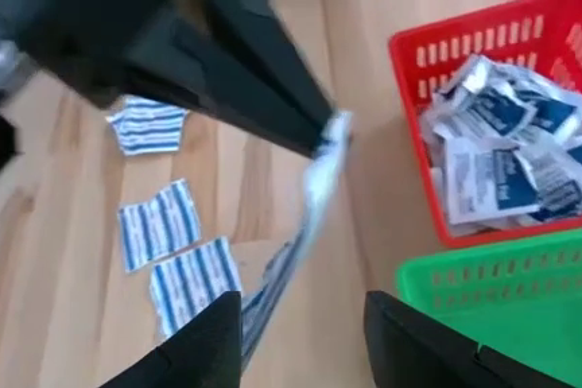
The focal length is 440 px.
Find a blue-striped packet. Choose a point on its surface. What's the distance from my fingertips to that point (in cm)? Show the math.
Where the fingertips would meet: pixel (314, 314), depth ≈ 10.9 cm
Blue-striped packet: pixel (158, 222), depth ≈ 33.6 cm
Ahead = object depth - fingertip depth = 33.6 - 10.9 = 22.7 cm
Right of the fingertips ≈ -9.7 cm
Down from the fingertips ≈ -3.1 cm
Straight-line distance = √(ahead² + right² + down²) = √(22.7² + (-9.7)² + (-3.1)²) = 24.9 cm
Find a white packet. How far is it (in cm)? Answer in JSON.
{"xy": [491, 186], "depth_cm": 22.0}
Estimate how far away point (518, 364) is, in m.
0.069
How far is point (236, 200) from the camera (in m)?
0.326
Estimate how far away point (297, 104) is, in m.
0.115
